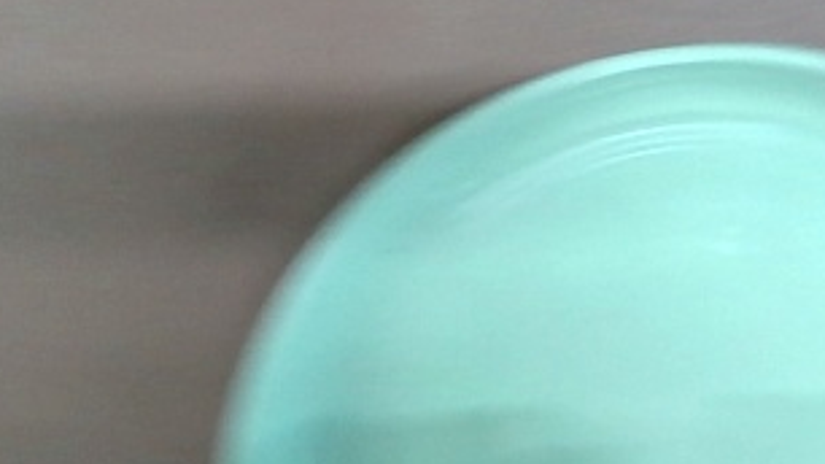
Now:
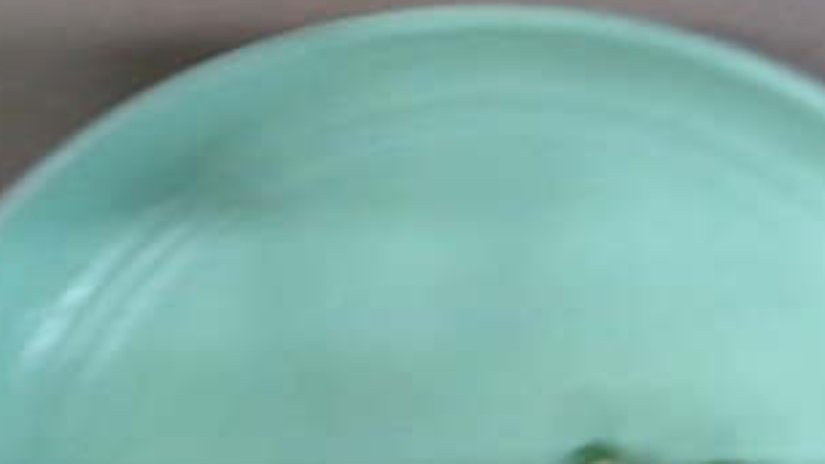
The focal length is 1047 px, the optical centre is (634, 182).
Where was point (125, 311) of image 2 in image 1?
[422, 283]
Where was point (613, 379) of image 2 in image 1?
[786, 324]
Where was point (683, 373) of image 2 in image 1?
out of view
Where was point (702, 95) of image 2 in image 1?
out of view
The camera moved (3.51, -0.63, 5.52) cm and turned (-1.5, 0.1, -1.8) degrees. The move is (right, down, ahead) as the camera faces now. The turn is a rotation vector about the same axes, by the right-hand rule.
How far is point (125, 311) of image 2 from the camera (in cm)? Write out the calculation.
In image 1: (422, 283)
Lens distortion: small
With the camera's turn undone = (422, 283) rotated by (1.5, -0.1, 1.8) degrees = (418, 249)
Shift in x = 418 − 125 = 293 px
Pixels from centre = 418 − 634 = -216 px
Depth = (focal length × move right − pixels from centre × move ahead) / shift = (1047 × 3.51 − (-216) × 5.52) / 293 = (3674.97 − (-1192.32)) / 293 = 4867.29 / 293 = 16.6 cm
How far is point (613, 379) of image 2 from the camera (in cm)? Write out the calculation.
In image 1: (786, 324)
Lens distortion: small
With the camera's turn undone = (786, 324) rotated by (1.5, -0.1, 1.8) degrees = (780, 301)
Shift in x = 780 − 613 = 167 px
Pixels from centre = 780 − 634 = 146 px
Depth = (focal length × move right − pixels from centre × move ahead) / shift = (1047 × 3.51 − 146 × 5.52) / 167 = (3674.97 − 805.92) / 167 = 2869.05 / 167 = 17.2 cm
